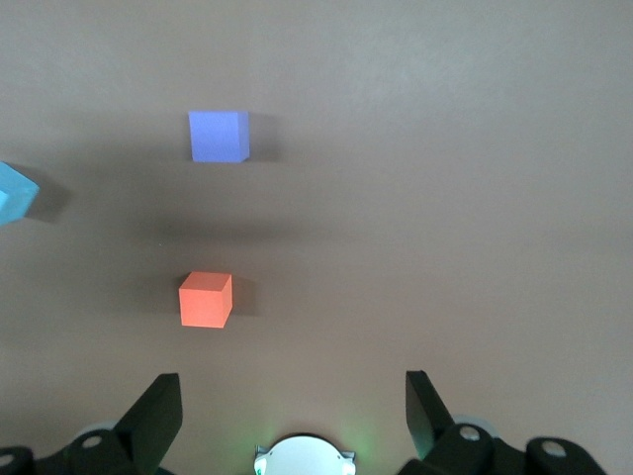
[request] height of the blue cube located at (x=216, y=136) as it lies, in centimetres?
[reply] 6.1
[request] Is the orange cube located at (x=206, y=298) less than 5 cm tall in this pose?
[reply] No.
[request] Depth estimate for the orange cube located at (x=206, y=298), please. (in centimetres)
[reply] 54.3
